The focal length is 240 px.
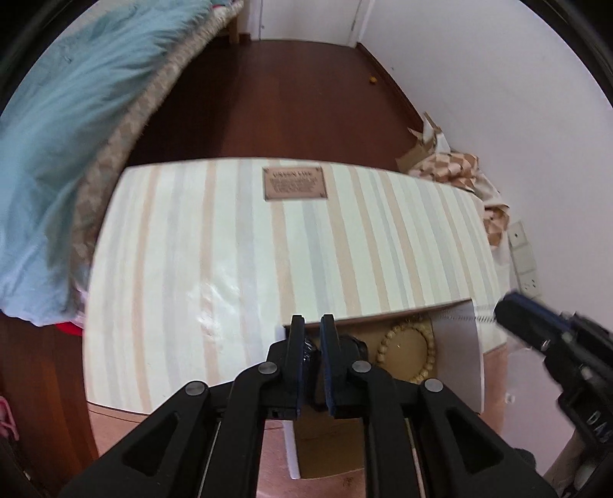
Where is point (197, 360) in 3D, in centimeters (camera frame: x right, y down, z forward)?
(-10.5, 9.6, 19.3)

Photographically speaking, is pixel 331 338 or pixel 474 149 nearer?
pixel 331 338

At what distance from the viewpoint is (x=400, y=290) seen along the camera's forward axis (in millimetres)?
247

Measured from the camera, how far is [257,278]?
229mm

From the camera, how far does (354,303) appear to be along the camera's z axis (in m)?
0.235

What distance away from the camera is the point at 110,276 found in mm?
200

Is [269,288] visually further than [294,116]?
No

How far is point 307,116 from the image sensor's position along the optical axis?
96.4cm

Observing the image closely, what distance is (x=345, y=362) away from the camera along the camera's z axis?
86 millimetres

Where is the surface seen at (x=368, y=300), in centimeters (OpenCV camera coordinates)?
(6.3, 4.2, 23.8)

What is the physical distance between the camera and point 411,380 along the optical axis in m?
0.211

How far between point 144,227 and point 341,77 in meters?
1.537

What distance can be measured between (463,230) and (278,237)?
0.268m

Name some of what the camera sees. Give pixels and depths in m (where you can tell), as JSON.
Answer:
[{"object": "brown label", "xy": [294, 183], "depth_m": 0.272}, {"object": "beaded bracelet", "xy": [406, 354]}, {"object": "open cardboard box", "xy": [457, 356], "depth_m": 0.190}, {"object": "table", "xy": [494, 367], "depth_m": 0.231}, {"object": "striped cushion", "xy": [230, 245], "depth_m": 0.235}]

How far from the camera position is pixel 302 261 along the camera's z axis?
0.241 meters

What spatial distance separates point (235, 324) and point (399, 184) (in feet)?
0.900

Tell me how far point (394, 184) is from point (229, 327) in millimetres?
272

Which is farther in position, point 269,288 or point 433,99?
point 433,99
